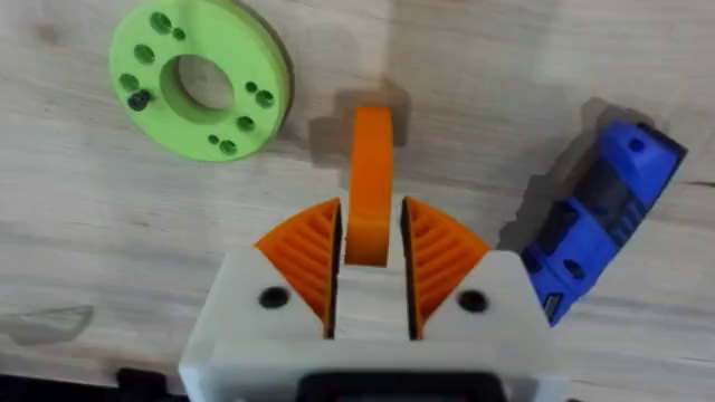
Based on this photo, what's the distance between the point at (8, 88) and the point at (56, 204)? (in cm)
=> around 8.4 cm
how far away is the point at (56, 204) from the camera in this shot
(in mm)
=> around 284 mm
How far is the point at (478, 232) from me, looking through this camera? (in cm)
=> around 28.7 cm
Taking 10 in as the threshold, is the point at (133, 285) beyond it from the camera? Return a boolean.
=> true
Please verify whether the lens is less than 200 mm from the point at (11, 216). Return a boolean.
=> false
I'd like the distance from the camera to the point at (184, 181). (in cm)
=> around 26.9 cm
